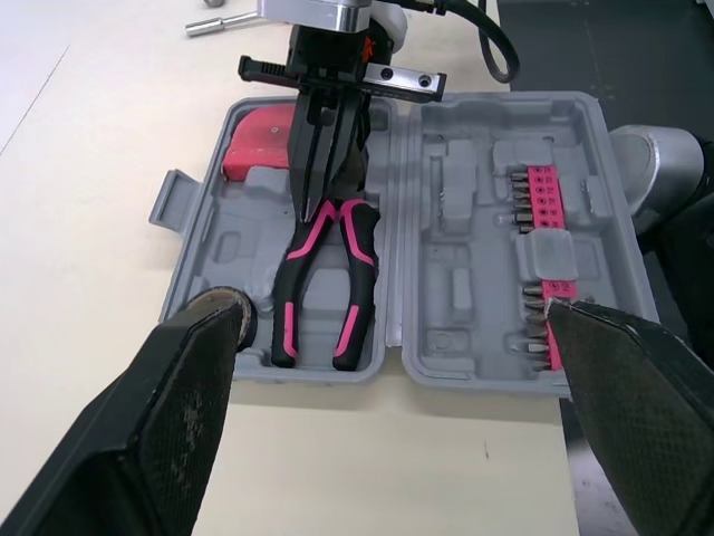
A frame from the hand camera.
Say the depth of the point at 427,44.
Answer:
13.6 in, roughly.
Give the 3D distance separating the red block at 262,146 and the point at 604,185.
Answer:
Around 8.1 in.
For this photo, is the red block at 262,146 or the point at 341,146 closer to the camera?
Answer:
The point at 341,146.
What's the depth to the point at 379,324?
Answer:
The camera is 8.7 in from the point at 379,324.
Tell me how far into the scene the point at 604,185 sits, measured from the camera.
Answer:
The depth is 9.7 in.
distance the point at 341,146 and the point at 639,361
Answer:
It comes to 7.5 in.
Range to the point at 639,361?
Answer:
2.7 in.
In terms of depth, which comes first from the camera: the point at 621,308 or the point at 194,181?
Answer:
Should be the point at 621,308.
